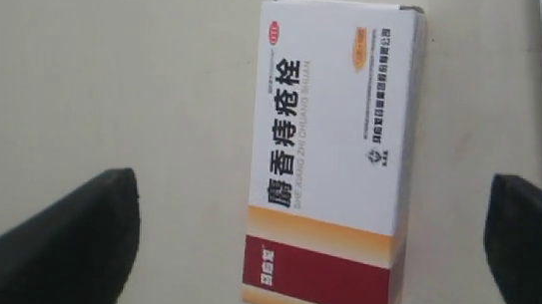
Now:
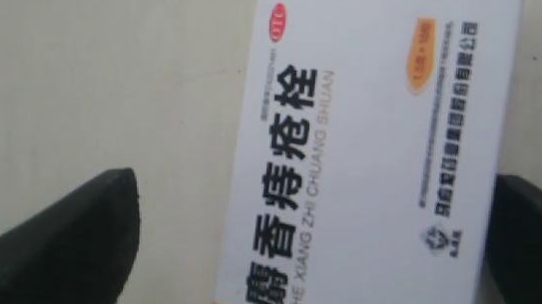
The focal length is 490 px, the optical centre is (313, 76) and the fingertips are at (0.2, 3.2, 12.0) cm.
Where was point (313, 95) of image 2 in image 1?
[298, 76]
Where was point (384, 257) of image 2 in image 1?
[346, 169]
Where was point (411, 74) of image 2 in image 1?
[354, 60]
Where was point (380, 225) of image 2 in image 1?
[342, 151]
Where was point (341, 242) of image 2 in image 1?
[321, 162]
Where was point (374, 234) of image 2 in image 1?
[339, 156]
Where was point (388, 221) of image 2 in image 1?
[347, 148]
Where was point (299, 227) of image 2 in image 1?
[296, 156]
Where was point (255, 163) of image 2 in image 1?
[266, 120]
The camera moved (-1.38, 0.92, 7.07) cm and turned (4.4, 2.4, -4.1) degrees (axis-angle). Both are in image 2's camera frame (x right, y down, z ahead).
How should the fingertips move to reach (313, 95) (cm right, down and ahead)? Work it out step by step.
In image 1: (298, 76)
Lens distortion: small
Corrected for the turn = (298, 76) rotated by (-4.4, -2.4, 4.1) degrees = (276, 112)
Parallax in x = 276 - 313 = -37 px
Pixels from centre = 276 - 313 = -37 px
Depth = (focal length × move right - pixels from centre × move ahead) / parallax = (490 × (-1.38) - (-37) × 7.07) / (-37) = (-676.2 - (-261.59)) / (-37) = -414.61 / (-37) = 11.2 cm
Right of the camera = (x - centre x) × depth / focal length = (313 - 313) × 11.2 / 490 = 0.0 cm
Down from the camera = (y - centre y) × depth / focal length = (95 - 76) × 11.2 / 490 = 0.4 cm
Offset = (right, down, depth) - fingertips = (0.0, 0.4, 11.2) - (0.2, 3.2, 12.0) = (-0.2, -2.8, -0.8) cm
Between the fingers? no
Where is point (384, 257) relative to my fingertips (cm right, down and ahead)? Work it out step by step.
In image 1: (346, 169)
Lens distortion: small
Corrected for the turn = (346, 169) rotated by (-4.4, -2.4, 4.1) degrees = (318, 210)
Parallax in x = 318 - 384 = -66 px
Pixels from centre = 318 - 313 = 5 px
Depth = (focal length × move right - pixels from centre × move ahead) / parallax = (490 × (-1.38) - 5 × 7.07) / (-66) = (-676.2 - 35.35) / (-66) = -711.55 / (-66) = 10.8 cm
Right of the camera = (x - centre x) × depth / focal length = (384 - 313) × 10.8 / 490 = 1.6 cm
Down from the camera = (y - centre y) × depth / focal length = (257 - 76) × 10.8 / 490 = 4.0 cm
Offset = (right, down, depth) - fingertips = (1.6, 4.0, 10.8) - (0.2, 3.2, 12.0) = (1.4, 0.8, -1.2) cm
Between the fingers? yes
